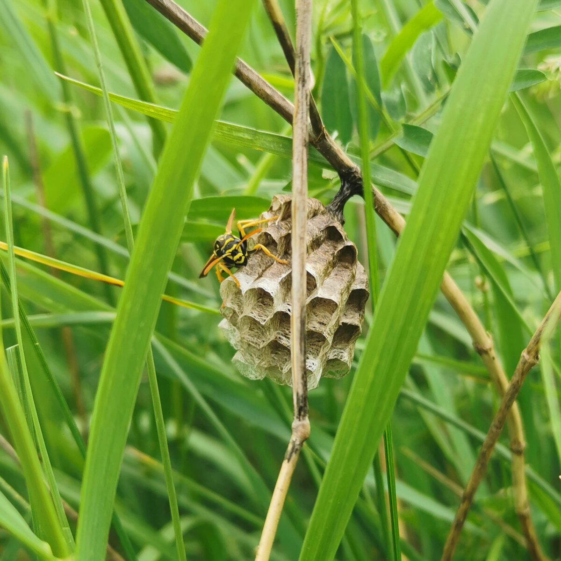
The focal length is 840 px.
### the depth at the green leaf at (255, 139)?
6.7in

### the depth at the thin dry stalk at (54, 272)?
12.5in

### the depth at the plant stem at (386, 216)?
6.9in

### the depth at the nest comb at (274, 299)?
7.1in

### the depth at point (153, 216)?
5.2in

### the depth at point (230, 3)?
5.0in

